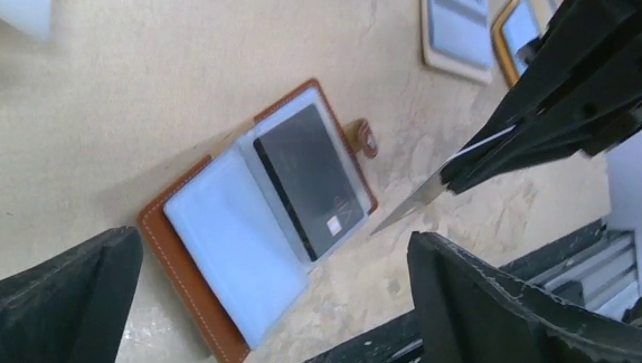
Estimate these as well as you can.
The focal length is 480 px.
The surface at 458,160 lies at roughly 27.3 centimeters from the camera.
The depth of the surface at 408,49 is 38.5 centimeters.
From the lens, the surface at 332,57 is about 33.0 centimeters away.
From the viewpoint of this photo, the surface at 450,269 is 11.5 centimeters away.
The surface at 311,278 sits 31.4 centimeters from the camera.
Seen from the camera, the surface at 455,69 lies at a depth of 41.5 centimeters.
